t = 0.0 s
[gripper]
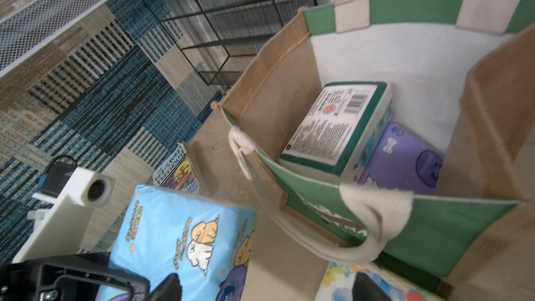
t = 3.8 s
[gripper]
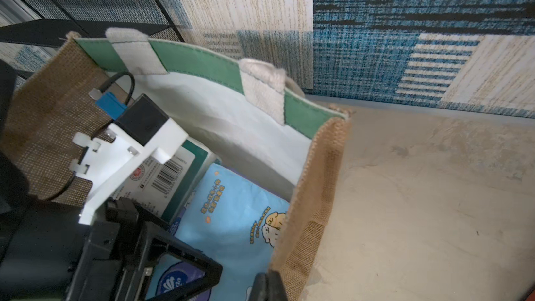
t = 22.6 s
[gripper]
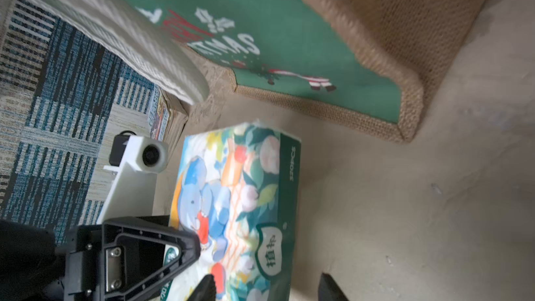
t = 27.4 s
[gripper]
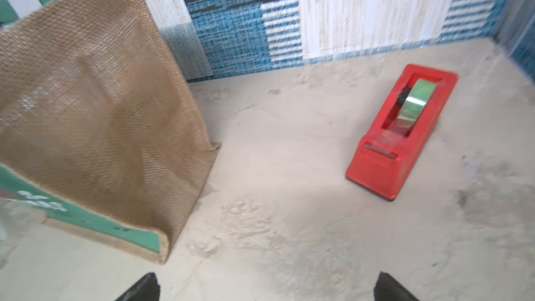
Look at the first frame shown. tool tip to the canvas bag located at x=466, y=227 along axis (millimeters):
33
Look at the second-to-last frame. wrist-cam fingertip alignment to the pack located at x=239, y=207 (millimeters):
left by 18 and up by 6
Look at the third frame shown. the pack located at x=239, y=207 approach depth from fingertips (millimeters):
45
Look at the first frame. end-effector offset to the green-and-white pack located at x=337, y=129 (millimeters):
right by 82, up by 4 and forward by 193
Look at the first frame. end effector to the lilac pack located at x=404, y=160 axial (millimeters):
193
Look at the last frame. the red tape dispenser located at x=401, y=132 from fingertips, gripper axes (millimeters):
right by 150, up by 7 and forward by 175
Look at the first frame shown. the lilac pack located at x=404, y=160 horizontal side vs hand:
right
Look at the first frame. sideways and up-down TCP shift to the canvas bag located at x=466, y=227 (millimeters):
right by 110 and up by 4
